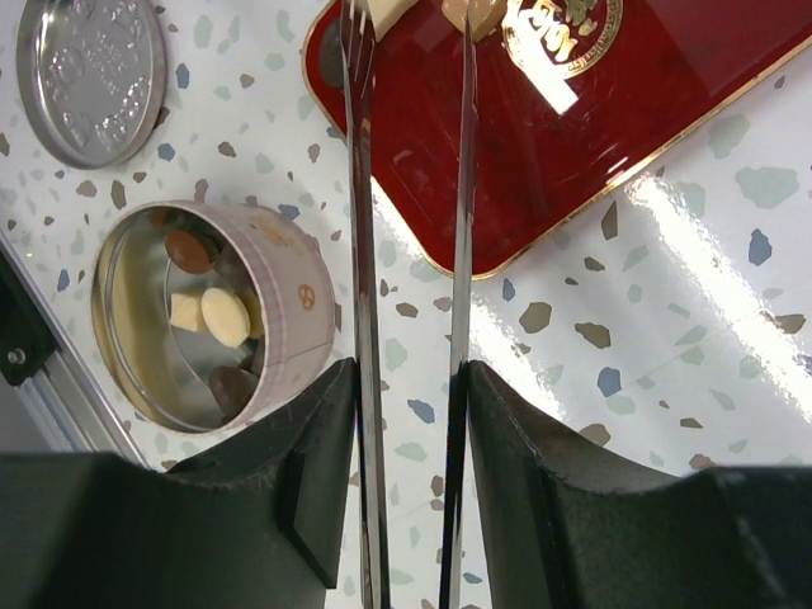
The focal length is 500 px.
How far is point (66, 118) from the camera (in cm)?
37.1
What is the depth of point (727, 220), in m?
0.226
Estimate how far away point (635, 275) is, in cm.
24.4
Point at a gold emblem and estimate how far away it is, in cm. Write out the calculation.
Location: (574, 31)
Endpoints: (504, 39), (614, 39)
Size in the image = 614 - 504 = 110 px
Real size ~ 5.2 cm
Distance = focal length * real size / size in the image = 500 * 5.2 / 110 = 23.6 cm
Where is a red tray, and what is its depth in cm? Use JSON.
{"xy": [657, 64], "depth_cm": 22.5}
